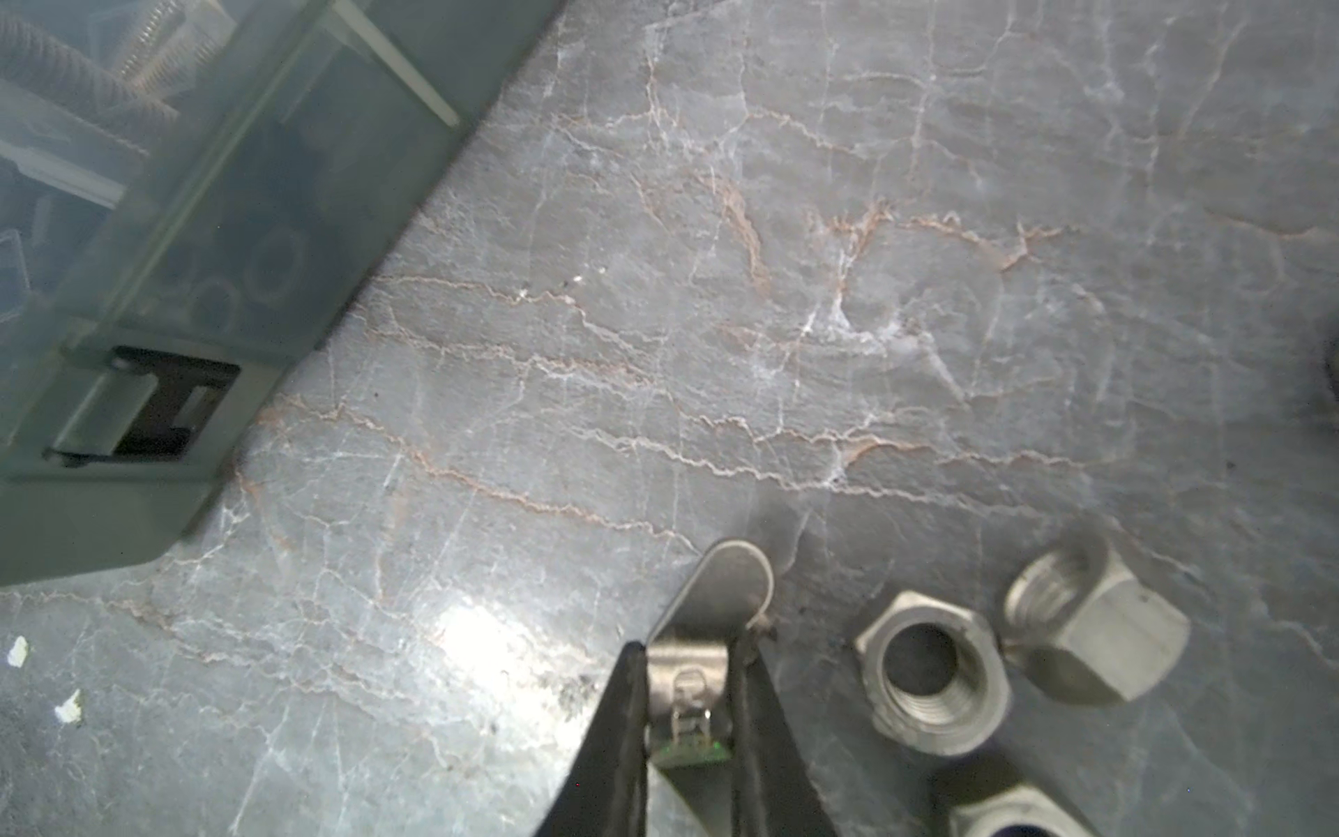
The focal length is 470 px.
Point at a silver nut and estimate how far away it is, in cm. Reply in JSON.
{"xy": [946, 722], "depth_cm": 9.0}
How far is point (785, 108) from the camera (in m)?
0.120
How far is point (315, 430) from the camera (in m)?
0.135
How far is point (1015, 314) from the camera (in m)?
0.101
